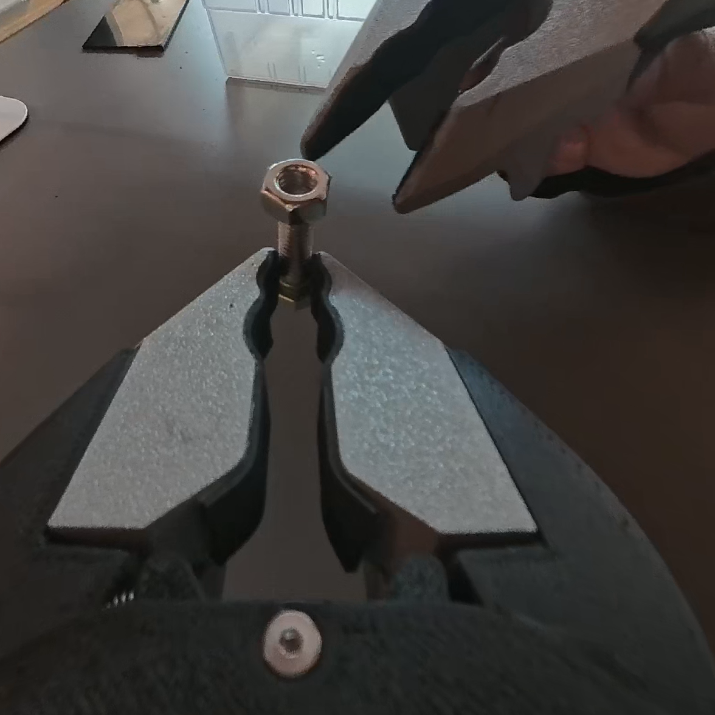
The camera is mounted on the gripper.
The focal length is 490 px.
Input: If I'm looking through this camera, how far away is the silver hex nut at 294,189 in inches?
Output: About 4.6 inches.
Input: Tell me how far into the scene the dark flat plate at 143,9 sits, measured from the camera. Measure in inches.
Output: About 15.7 inches.
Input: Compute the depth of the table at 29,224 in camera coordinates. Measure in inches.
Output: About 10.0 inches.
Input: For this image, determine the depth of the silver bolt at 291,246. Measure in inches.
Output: About 4.8 inches.
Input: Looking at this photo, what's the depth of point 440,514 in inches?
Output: About 2.8 inches.
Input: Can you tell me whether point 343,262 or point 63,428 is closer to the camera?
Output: Point 63,428.
